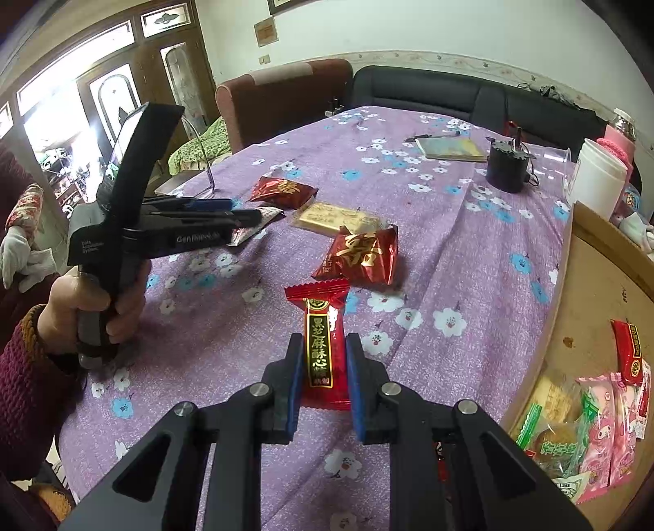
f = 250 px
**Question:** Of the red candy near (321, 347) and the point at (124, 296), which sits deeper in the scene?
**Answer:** The point at (124, 296), it's more distant.

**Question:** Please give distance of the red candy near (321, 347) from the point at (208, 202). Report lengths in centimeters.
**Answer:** Approximately 19.9 cm.

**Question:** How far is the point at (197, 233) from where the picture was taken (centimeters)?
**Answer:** It's 15.0 cm away.

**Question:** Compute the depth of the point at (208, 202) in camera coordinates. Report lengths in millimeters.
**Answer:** The camera is 231 mm from the point at (208, 202).

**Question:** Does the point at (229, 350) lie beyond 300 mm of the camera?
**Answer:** No.

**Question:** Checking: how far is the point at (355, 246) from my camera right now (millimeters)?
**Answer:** It's about 183 mm away.

